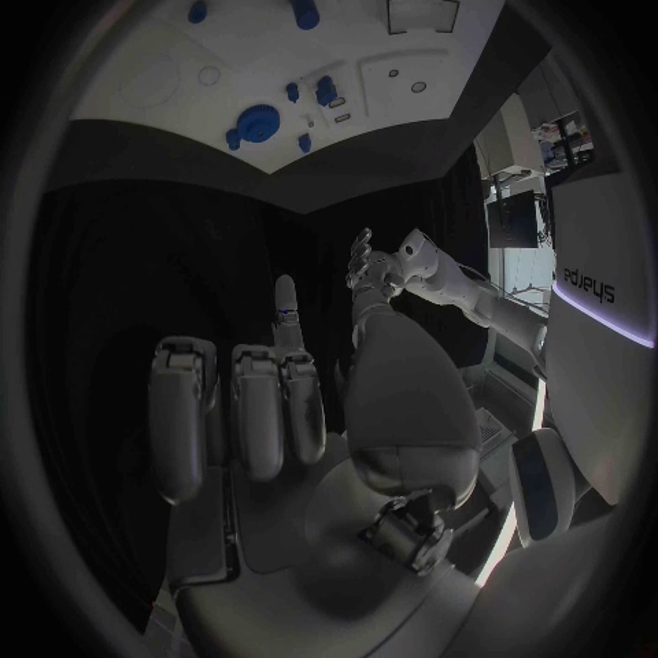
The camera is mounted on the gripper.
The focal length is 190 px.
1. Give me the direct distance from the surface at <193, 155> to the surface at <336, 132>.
244 millimetres
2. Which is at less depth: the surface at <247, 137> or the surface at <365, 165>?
the surface at <247, 137>
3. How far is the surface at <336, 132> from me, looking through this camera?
259 millimetres
